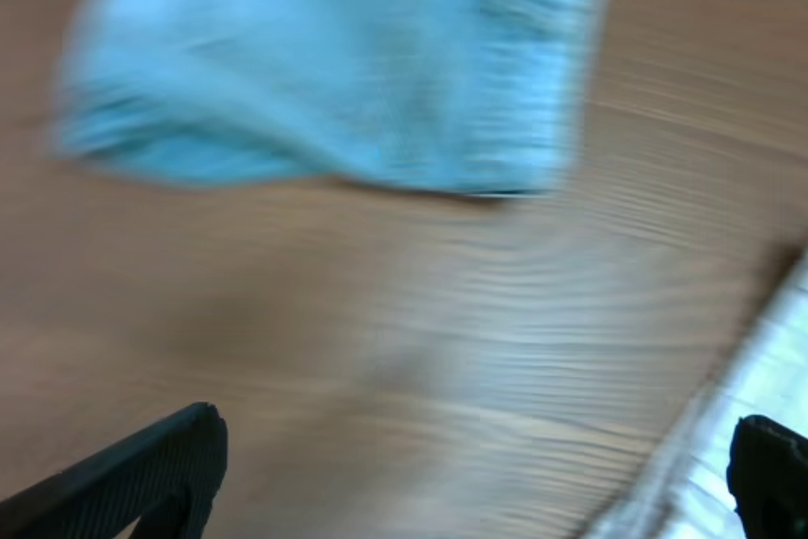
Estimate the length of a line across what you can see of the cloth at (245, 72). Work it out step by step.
True size: about 30.2 cm
Edge pixels: (64, 72), (581, 72)
Size in the image = 581 - 64 = 517 px
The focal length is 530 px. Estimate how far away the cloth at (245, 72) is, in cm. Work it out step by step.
Distance from the camera = focal length * true size / size in the image = 530 * 30.2 / 517 = 31.0 cm
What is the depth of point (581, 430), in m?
0.32
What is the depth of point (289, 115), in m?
0.29
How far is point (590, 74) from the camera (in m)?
0.37
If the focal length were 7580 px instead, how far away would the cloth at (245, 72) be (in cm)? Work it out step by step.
Distance from the camera = focal length * true size / size in the image = 7580 * 30.2 / 517 = 442.8 cm
